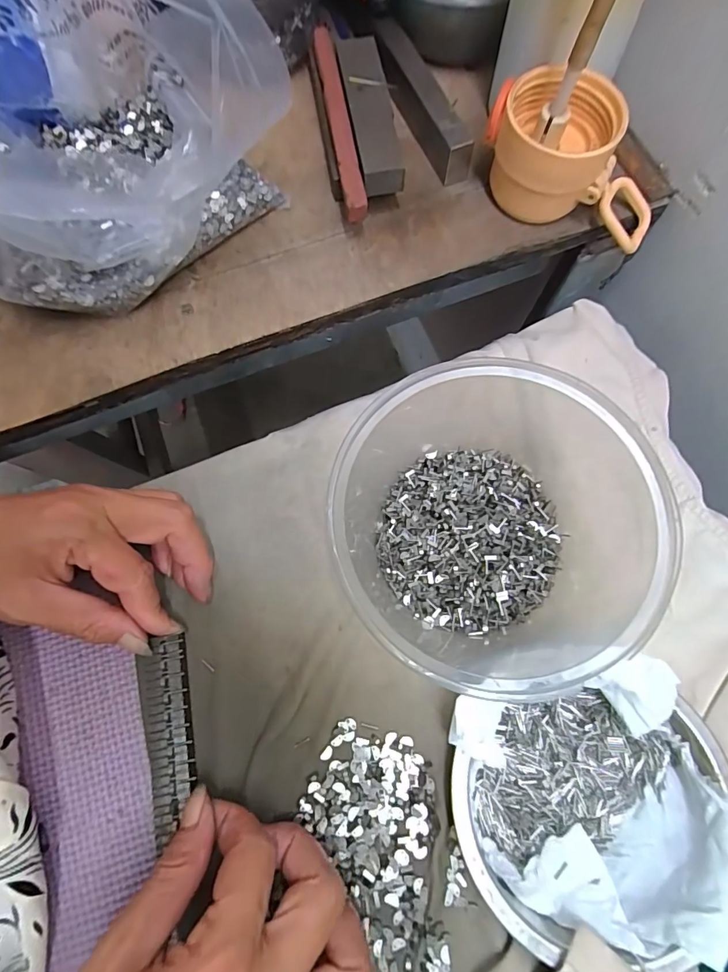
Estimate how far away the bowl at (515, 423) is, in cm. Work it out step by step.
Opposite edges: (329, 528), (681, 528)
Physical size: about 16.7 cm
Apparent size = 681 - 329 = 352 px
Focal length: about 450 px
Distance = focal length * physical size / apparent size = 450 * 16.7 / 352 = 21.3 cm
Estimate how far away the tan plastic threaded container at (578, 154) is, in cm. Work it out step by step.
Opposite edges: (507, 79), (635, 251)
Physical size: about 12.3 cm
Apparent size = sqrt((635 - 507)^2 + (251 - 79)^2) = 214 px
Distance = focal length * physical size / apparent size = 450 * 12.3 / 214 = 25.9 cm
